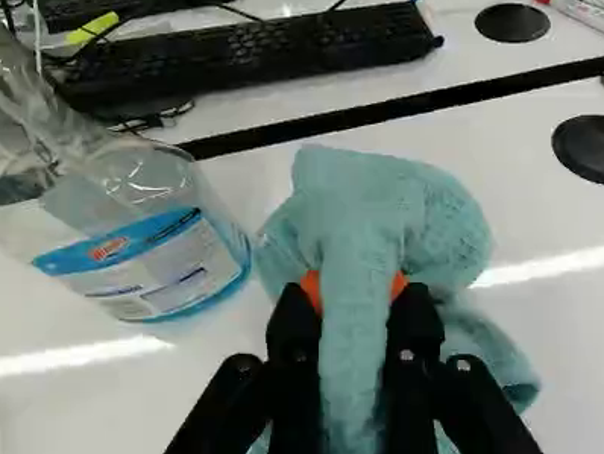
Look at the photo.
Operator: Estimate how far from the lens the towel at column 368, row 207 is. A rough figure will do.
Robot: Looking through the camera, the towel at column 368, row 207 is about 6 in away.
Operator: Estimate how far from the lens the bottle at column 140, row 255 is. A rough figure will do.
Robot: Looking through the camera, the bottle at column 140, row 255 is about 9 in away.
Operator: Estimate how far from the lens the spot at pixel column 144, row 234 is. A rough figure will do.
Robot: Looking through the camera, the spot at pixel column 144, row 234 is about 9 in away.
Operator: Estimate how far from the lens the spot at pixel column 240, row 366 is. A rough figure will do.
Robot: Looking through the camera, the spot at pixel column 240, row 366 is about 5 in away.
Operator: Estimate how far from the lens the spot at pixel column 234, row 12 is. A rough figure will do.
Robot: Looking through the camera, the spot at pixel column 234, row 12 is about 21 in away.
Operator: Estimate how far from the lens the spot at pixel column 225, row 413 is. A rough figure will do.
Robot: Looking through the camera, the spot at pixel column 225, row 413 is about 4 in away.
